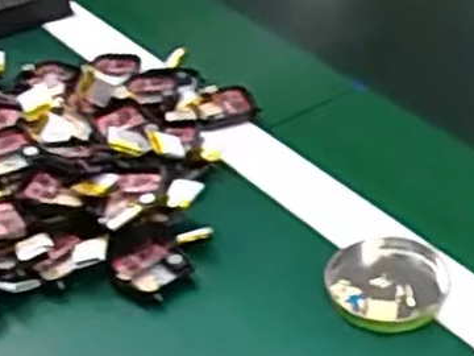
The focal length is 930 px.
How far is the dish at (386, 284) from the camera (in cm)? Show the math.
Opposite edges: (323, 282), (450, 282)
True size ≈ 6.9 cm
Size in pixels = 450 - 323 = 127 px
Depth = focal length × true size / size in pixels = 930 × 6.9 / 127 = 50.5 cm
